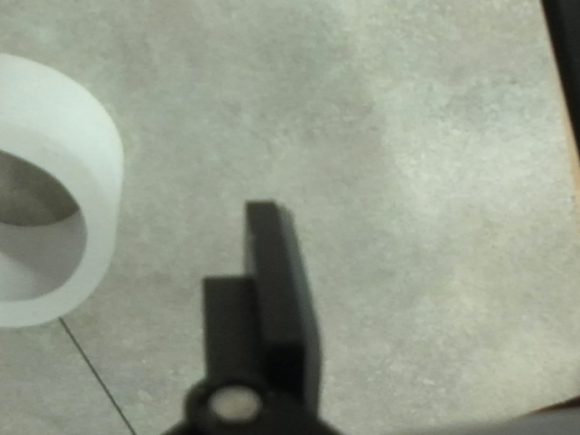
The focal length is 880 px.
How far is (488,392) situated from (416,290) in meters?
0.05

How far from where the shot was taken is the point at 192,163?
0.26 m

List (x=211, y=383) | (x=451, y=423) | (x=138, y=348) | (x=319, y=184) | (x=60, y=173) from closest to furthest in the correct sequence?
(x=211, y=383)
(x=60, y=173)
(x=319, y=184)
(x=138, y=348)
(x=451, y=423)

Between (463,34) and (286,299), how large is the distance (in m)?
0.15

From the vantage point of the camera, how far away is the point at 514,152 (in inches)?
10.66

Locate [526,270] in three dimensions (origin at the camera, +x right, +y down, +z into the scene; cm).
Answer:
(7.4, 1.7, 29.2)

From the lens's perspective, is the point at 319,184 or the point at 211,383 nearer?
the point at 211,383

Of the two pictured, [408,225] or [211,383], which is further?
[408,225]

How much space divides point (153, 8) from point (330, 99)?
0.06 meters

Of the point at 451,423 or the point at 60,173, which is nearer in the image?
the point at 60,173

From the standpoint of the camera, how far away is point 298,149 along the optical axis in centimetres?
26.2

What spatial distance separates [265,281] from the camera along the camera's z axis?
0.13 meters

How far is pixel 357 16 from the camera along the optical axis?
0.24m

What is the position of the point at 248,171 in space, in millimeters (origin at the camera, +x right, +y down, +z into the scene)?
(-13, -13, 264)

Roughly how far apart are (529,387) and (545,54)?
0.12m

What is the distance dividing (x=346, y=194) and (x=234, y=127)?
4.1 centimetres

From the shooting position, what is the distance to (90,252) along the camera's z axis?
0.23 m

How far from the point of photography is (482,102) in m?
0.26

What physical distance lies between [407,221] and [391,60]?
0.172 ft

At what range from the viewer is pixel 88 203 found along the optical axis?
219 millimetres

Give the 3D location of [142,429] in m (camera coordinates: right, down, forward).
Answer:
(-0.052, 0.074, 0.309)

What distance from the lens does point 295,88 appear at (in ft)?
0.83

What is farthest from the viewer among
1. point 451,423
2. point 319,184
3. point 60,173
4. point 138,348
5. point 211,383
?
point 451,423
